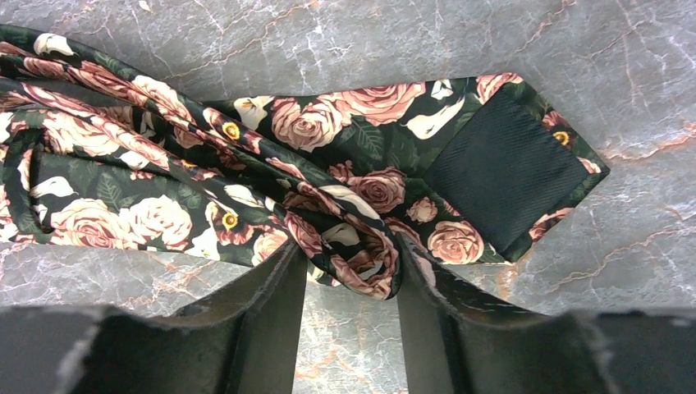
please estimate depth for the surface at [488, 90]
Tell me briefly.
I'd say 5.3 inches.
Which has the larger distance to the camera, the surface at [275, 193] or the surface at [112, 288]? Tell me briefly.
Probably the surface at [112, 288].
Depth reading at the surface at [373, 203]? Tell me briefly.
Somewhere near 5.8 inches.
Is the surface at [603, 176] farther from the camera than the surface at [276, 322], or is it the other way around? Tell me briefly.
The surface at [603, 176] is farther.
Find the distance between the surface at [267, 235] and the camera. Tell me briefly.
Close to 6.0 inches.
